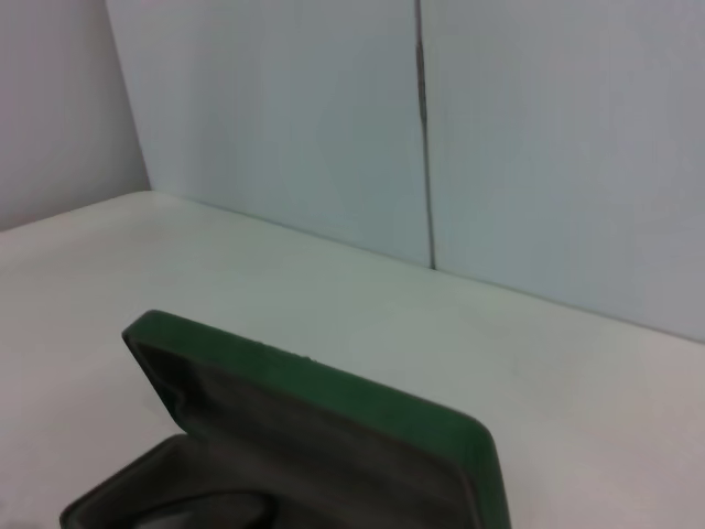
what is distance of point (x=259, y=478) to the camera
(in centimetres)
about 26.8 centimetres

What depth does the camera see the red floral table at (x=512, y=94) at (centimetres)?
red floral table not visible

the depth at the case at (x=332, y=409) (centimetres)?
about 20.1 centimetres

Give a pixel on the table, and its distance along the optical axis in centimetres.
(x=332, y=299), 42.6 centimetres

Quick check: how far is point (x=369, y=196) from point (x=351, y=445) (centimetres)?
about 27.3 centimetres

